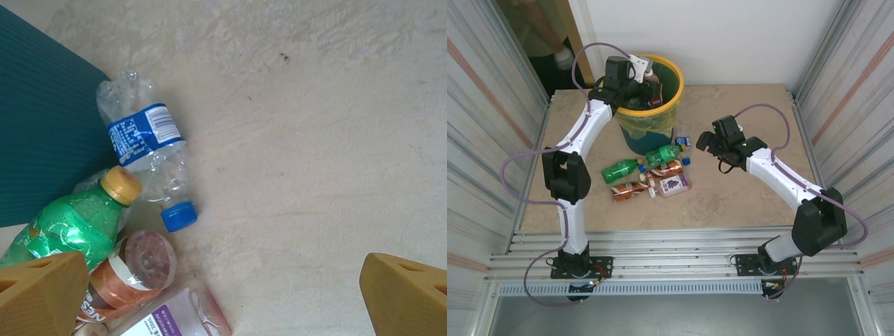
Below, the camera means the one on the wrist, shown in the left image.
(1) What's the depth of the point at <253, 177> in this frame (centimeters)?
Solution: 25.1 centimeters.
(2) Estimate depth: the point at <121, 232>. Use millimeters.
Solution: 297 millimeters.
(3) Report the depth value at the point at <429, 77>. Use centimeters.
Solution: 20.6 centimeters.
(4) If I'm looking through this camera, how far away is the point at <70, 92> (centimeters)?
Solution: 24.8 centimeters.
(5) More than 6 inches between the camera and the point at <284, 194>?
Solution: Yes.
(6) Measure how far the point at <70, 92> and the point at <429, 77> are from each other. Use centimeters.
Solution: 29.7 centimeters.
